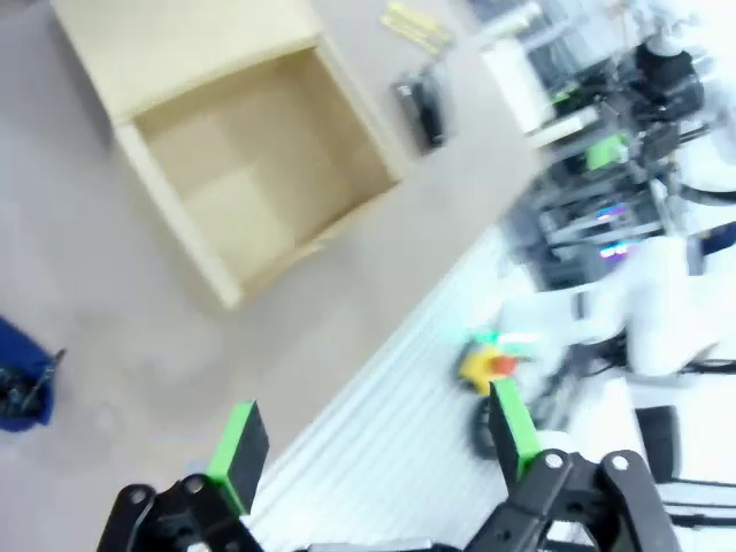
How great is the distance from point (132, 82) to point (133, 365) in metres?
0.251

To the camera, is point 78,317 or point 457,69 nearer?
point 78,317

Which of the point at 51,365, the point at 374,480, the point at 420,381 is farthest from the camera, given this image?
the point at 420,381

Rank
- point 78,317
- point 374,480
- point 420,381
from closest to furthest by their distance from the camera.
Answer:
1. point 78,317
2. point 374,480
3. point 420,381

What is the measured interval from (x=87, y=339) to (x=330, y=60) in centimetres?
37.3

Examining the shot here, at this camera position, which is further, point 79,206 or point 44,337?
point 79,206

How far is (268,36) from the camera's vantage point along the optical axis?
1.202ft

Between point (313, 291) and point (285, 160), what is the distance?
0.507ft

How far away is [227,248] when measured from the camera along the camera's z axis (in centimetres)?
41.0

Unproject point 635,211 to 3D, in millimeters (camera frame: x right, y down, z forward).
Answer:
(1588, -425, 2110)

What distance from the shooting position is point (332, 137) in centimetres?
48.1

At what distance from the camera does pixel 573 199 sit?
221.1 centimetres

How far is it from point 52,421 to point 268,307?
25.1cm

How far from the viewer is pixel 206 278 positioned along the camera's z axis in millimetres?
315

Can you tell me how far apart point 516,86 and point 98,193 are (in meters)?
1.668

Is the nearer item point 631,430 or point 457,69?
point 457,69

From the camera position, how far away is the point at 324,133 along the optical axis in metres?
0.489

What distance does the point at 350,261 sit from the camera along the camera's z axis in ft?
1.639

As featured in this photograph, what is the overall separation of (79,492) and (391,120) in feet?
1.943

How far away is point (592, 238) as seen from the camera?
88.37 inches

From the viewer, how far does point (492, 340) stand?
81.3 centimetres

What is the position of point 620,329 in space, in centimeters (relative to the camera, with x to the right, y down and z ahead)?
(46.2, 8.6, 66.6)

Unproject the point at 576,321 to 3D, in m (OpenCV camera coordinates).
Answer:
(0.385, 0.072, 0.705)
